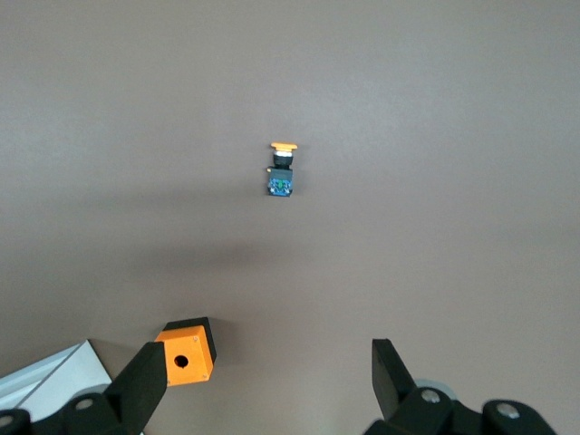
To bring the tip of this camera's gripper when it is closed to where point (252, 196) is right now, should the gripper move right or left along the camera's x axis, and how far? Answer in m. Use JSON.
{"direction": "left", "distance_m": 0.051}

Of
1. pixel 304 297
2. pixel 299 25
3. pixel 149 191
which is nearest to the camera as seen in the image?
pixel 299 25

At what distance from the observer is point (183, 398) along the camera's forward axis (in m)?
0.62

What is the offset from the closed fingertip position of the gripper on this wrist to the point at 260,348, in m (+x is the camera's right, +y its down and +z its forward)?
(-0.043, 0.163, 0.438)

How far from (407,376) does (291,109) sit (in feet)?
1.52

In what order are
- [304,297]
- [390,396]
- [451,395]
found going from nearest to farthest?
1. [390,396]
2. [304,297]
3. [451,395]

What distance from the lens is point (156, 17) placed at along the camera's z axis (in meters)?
0.50

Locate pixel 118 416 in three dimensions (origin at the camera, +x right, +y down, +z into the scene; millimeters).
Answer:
(-56, 64, 112)

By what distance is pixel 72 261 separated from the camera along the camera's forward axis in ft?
1.87

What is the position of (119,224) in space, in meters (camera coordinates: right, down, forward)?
(-0.276, 0.009, 0.558)

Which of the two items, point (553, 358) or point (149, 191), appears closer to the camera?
point (149, 191)

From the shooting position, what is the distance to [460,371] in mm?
611

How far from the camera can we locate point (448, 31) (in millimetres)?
503

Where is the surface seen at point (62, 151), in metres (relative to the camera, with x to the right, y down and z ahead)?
(-0.354, -0.103, 0.535)

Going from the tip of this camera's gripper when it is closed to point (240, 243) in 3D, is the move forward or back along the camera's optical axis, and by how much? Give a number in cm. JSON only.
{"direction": "forward", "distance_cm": 40.1}

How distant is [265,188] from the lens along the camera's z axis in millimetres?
548

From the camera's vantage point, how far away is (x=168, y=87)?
0.52 m

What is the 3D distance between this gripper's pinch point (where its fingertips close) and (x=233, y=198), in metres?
0.41

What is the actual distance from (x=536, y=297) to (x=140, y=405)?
65.7 cm

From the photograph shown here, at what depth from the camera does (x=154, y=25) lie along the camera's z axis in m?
0.50

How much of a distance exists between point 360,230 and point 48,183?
496 mm

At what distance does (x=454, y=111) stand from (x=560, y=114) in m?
0.16

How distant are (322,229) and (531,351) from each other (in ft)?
1.40

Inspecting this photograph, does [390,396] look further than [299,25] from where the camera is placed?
No

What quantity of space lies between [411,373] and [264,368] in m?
0.26

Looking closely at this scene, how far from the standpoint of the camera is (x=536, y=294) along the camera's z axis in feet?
1.91

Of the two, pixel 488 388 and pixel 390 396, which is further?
pixel 488 388
